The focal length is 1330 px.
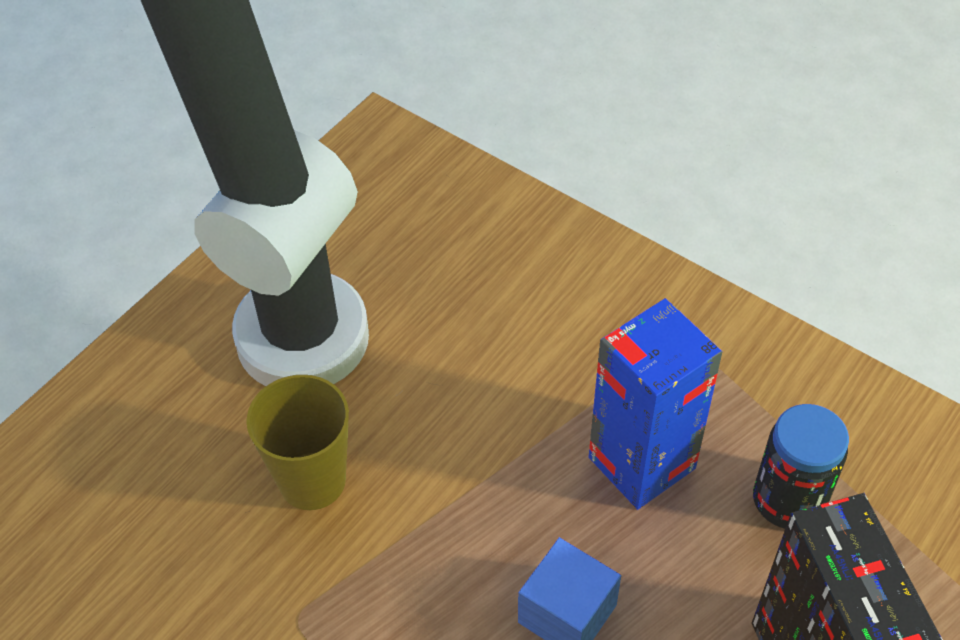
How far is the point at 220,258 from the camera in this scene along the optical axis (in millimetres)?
1202

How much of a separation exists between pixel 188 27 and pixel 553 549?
525 millimetres

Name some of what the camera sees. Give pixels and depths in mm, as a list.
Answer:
- jar (800,462): 1135 mm
- cube (568,595): 1122 mm

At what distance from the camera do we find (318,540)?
1.228 meters

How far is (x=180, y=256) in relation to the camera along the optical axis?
2299mm

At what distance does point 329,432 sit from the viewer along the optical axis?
124.8cm

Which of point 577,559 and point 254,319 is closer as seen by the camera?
point 577,559

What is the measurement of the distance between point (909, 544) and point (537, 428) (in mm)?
359

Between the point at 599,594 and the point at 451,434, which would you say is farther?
the point at 451,434

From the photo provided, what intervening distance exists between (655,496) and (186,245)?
1296 mm

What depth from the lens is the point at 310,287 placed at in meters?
1.244

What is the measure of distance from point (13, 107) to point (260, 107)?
162.2 centimetres

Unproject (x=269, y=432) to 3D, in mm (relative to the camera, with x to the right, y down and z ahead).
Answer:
(-193, 103, 1223)

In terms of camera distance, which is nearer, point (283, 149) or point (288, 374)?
point (283, 149)

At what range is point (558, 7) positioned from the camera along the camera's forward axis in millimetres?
2671

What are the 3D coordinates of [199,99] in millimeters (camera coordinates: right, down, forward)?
(-223, -176, 1062)

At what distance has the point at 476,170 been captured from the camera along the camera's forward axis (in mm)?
1502

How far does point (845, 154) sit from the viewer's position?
2419 mm
